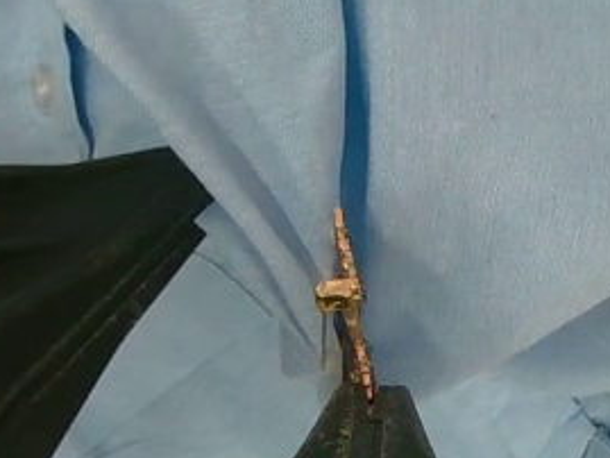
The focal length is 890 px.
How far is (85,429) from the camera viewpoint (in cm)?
32.3

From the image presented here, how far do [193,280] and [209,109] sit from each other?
0.13 m

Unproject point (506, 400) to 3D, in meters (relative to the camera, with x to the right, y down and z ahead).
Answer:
(0.066, 0.056, 0.282)

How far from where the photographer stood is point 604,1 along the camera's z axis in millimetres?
172

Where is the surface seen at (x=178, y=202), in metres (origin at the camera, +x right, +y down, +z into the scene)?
(-0.023, -0.005, 0.171)

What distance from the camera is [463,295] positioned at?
0.18m

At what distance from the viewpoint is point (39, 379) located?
0.484 ft

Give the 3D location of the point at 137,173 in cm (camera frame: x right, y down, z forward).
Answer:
(-3.2, -1.1, 17.9)

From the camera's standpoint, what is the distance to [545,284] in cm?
17.4

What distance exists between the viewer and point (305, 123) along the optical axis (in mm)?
165

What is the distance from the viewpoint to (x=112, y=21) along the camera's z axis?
0.17 m

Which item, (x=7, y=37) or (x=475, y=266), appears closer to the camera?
(x=475, y=266)

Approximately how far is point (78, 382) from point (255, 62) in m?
0.07

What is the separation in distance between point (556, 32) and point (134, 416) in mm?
208

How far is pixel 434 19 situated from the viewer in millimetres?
172

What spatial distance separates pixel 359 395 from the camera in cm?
13.5

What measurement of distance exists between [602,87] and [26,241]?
112 mm

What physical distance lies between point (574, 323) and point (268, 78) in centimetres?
13.4

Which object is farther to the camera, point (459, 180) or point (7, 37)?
point (7, 37)

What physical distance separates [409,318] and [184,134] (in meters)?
0.06
